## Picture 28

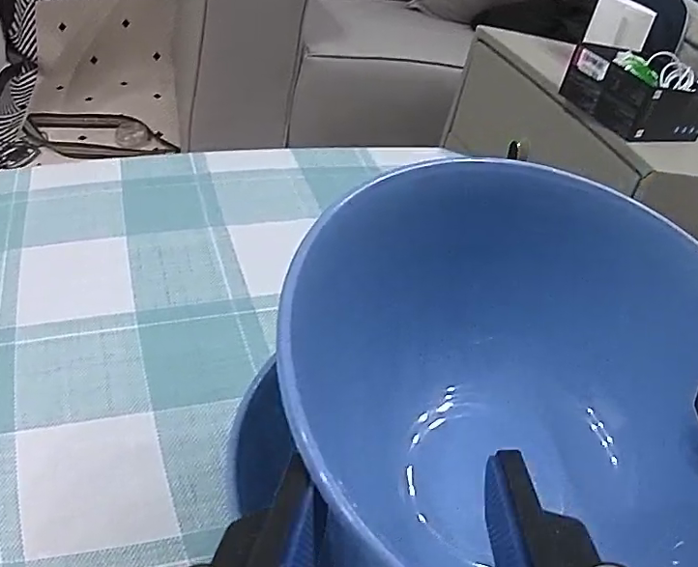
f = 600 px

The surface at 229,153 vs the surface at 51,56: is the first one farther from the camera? Nope.
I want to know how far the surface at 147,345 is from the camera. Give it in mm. 327 millimeters.
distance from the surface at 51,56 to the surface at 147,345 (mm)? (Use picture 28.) 1570 millimeters.
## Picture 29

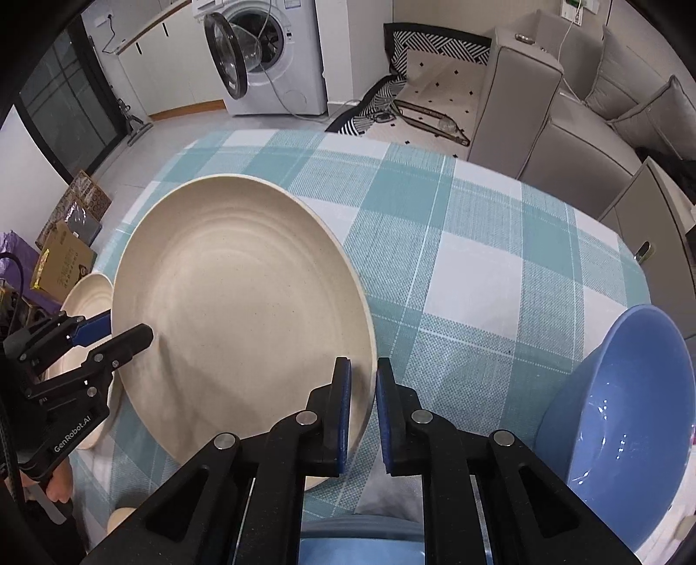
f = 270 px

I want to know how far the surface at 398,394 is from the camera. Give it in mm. 91 millimeters.
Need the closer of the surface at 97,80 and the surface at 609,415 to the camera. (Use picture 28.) The surface at 609,415.
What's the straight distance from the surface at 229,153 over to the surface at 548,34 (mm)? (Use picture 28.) 1013 millimeters.
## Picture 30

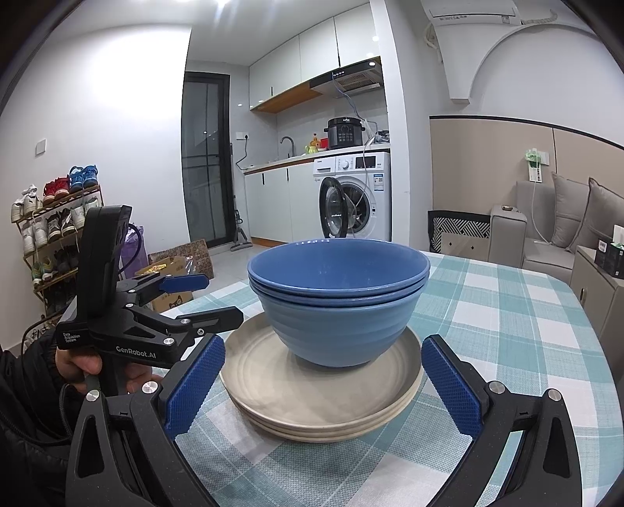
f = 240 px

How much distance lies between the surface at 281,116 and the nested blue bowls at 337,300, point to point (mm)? 3157 millimeters.
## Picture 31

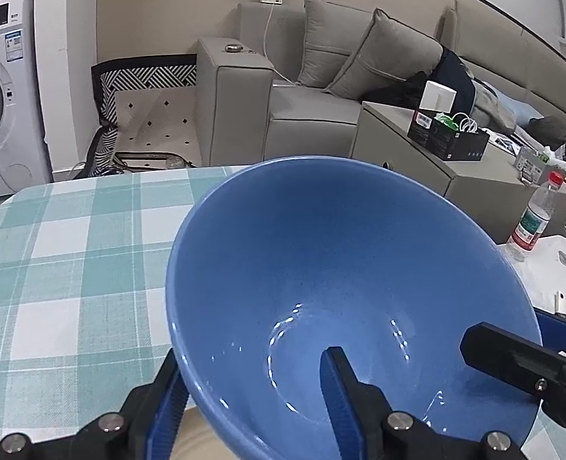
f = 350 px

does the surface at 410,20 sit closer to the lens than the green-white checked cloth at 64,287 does Nope.
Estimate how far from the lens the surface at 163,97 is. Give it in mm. 1635 millimeters.
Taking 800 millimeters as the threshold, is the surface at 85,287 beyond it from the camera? Nope.
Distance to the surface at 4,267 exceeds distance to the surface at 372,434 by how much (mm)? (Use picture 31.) 247 millimeters.
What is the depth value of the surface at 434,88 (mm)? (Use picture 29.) 1087 millimeters.
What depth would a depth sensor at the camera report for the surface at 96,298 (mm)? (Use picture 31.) 316 millimeters.
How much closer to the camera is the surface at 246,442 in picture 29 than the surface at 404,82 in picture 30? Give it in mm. 1043 millimeters.
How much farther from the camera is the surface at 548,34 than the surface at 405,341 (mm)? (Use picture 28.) 1027 millimeters.
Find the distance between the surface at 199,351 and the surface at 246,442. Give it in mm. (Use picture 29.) 103 millimeters.
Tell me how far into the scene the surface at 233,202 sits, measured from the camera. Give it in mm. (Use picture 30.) 2496 millimeters.
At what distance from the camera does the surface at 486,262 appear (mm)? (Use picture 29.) 199 millimeters.
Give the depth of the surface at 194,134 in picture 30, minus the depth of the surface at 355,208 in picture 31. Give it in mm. 1788 millimeters.
